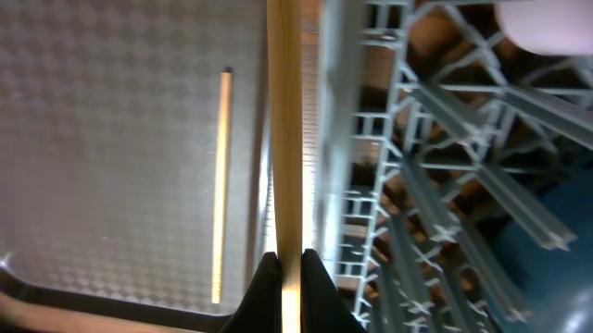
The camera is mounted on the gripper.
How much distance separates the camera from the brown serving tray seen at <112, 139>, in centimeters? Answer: 24.3
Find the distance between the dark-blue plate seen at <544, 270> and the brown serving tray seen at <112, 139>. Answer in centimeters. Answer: 30.9
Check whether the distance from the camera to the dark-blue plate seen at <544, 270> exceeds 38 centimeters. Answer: No.
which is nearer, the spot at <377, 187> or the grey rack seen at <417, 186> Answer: grey rack seen at <417, 186>
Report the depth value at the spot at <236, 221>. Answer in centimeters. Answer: 26.9
